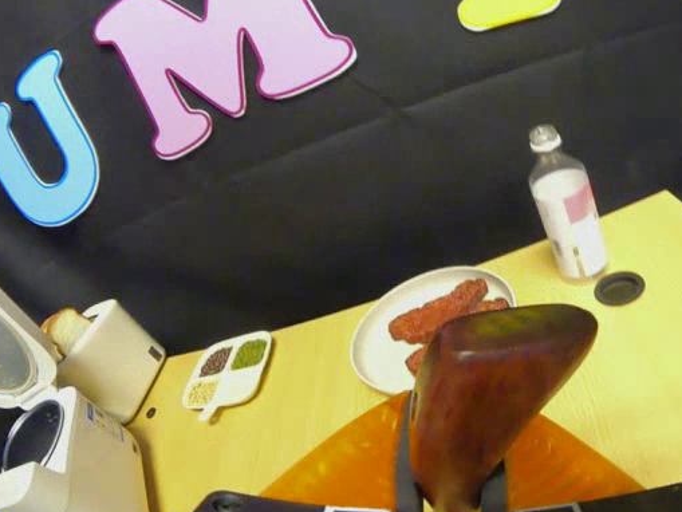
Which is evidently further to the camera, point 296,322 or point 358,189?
point 296,322

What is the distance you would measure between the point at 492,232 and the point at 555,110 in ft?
0.80

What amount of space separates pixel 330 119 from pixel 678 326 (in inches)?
20.67

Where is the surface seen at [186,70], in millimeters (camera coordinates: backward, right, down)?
(-568, -250, -300)

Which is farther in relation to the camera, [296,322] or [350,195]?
[296,322]

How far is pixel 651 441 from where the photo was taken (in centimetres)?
23.0

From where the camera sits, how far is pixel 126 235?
0.72 meters

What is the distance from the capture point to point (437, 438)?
80mm

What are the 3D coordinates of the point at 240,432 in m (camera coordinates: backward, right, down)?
(-0.506, -0.142, 0.257)

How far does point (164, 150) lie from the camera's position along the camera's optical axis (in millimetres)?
639

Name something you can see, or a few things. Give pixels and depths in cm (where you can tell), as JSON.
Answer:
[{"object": "white appliance", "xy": [113, 361], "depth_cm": 66.1}, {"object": "cooker", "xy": [63, 480]}, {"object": "spoon", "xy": [492, 375], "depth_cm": 6.8}]

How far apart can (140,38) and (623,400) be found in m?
0.80

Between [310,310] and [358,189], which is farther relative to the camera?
[310,310]

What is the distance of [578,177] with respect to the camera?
35.8cm

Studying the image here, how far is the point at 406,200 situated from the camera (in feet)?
2.11

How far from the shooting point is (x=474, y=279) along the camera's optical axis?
506 mm

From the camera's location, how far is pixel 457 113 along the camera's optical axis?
564mm

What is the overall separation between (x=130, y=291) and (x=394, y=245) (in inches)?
20.92
